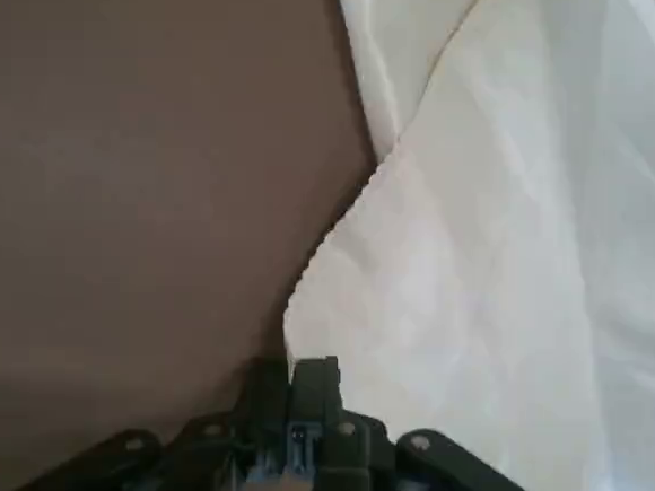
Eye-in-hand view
How much distance separates the camera from the point at (337,216)?
[A] 0.095 m [B] 0.046 m [C] 0.400 m [D] 0.195 m
=> D
Give me the range from the camera to the point at (62,77).
[A] 0.084 m [B] 0.210 m [C] 0.133 m [D] 0.053 m
=> C
Length of the straight line joining the point at (173,46) and the point at (62,77)?
[A] 0.039 m [B] 0.056 m
=> A
For my depth test, please say which of the point at (173,46) and the point at (647,228) is the farther object.
[A] the point at (647,228) [B] the point at (173,46)
=> A
What's the distance to the point at (274,106) from the camera position?
[A] 0.252 m [B] 0.179 m
=> B
Measure how far the point at (647,228) and the point at (337,216) are from each other.
[A] 0.189 m [B] 0.092 m [C] 0.388 m
=> C
Does the point at (389,28) appear deeper in the image than the point at (632,176)?
[A] No [B] Yes
=> A
